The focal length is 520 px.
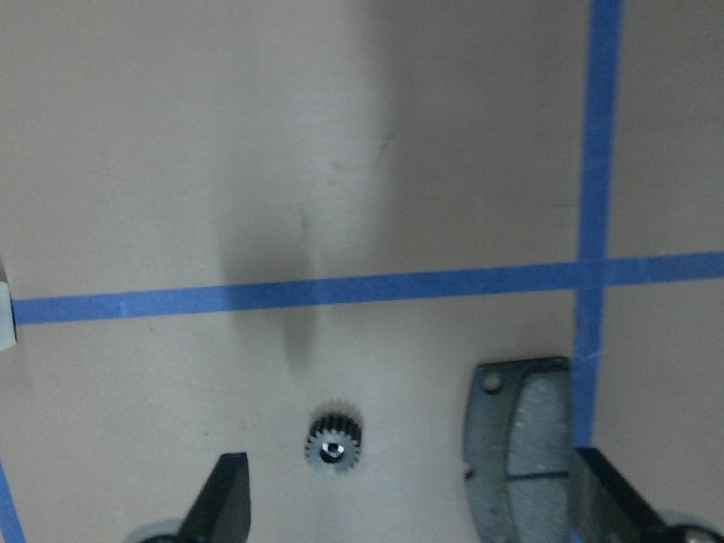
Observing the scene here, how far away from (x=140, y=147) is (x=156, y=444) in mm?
120

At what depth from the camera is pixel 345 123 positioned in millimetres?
189

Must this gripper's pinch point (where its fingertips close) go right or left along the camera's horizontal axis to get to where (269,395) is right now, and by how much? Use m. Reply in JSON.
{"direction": "left", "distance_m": 0.051}

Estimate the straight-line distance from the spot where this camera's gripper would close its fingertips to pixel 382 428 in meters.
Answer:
0.06

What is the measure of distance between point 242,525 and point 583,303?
145mm

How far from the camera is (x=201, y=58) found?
0.600 feet

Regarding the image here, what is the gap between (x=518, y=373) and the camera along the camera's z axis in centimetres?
20.5

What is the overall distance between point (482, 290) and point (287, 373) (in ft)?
0.28

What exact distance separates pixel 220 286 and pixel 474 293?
9.9 centimetres

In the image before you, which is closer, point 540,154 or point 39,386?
point 540,154

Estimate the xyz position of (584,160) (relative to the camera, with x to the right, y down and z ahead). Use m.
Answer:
(0.080, -0.041, 0.191)

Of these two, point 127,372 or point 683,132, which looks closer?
point 683,132

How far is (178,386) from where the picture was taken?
0.21m

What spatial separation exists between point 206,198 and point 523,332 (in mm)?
132

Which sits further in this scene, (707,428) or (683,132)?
(707,428)

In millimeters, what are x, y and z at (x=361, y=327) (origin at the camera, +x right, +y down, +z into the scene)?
(-1, 21, 206)

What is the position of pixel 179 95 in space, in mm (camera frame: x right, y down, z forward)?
(-66, -63, 186)

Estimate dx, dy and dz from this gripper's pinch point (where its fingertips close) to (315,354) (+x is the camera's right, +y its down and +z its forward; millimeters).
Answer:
(-32, -25, 48)

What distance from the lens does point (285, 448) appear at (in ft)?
0.71

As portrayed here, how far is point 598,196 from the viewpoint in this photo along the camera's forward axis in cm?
19.4

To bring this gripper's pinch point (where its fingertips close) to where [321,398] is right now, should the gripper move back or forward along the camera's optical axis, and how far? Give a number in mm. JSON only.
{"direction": "forward", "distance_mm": 52}

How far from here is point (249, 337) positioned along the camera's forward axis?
20.7 cm

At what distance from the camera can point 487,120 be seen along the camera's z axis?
0.617 feet

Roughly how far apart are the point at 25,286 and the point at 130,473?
3.46 inches

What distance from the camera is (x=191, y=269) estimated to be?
7.95 inches
